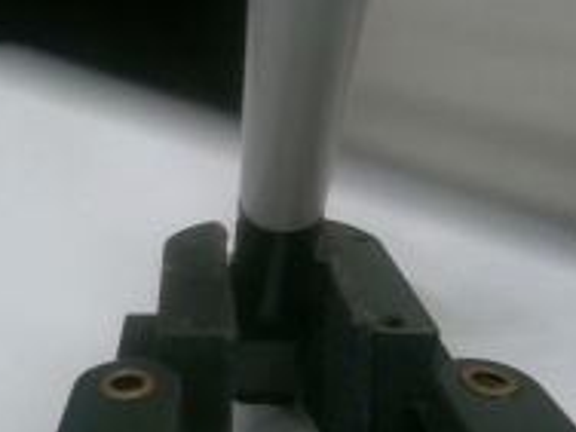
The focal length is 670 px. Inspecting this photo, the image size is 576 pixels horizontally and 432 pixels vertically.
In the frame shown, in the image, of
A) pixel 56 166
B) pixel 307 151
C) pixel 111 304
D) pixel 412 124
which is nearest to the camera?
pixel 307 151

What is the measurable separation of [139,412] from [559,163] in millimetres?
1639

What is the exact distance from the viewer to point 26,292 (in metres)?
0.143

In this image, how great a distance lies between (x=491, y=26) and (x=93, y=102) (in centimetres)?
146.8

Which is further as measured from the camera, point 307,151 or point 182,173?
point 182,173

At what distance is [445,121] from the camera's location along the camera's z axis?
1664 mm

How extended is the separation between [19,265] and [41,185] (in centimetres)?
2.0

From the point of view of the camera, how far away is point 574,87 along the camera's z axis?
1.478 metres

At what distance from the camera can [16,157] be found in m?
0.161

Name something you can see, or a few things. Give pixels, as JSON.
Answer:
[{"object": "marker", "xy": [310, 44]}]

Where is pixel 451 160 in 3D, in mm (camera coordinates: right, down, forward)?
(397, -134, 1707)

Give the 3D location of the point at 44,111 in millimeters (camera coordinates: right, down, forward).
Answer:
(-62, -27, 164)

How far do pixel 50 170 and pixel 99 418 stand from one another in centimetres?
10.7

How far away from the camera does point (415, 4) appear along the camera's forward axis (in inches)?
61.22

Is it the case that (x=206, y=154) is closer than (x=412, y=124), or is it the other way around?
(x=206, y=154)

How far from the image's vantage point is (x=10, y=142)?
0.540ft

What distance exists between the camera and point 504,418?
65 millimetres

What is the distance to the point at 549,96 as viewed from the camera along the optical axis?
1.512 metres
